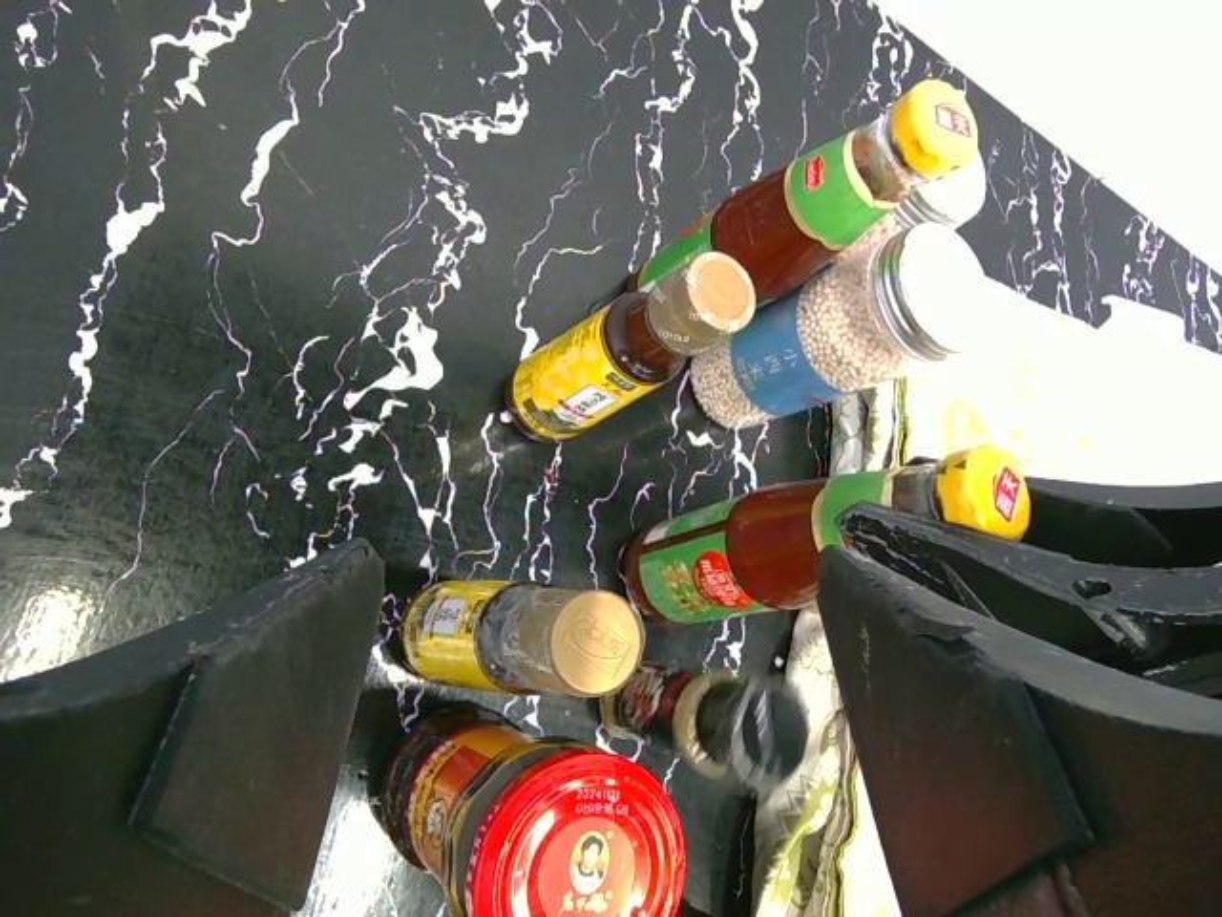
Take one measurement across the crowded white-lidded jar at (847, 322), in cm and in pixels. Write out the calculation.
Real span ≈ 15.2 cm
Opposite edges: (693, 375), (982, 276)
Apparent span = √((982 − 693)² + (375 − 276)²) = 305 px
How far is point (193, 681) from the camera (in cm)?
8.0
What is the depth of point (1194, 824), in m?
0.06
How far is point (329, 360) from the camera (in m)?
0.33
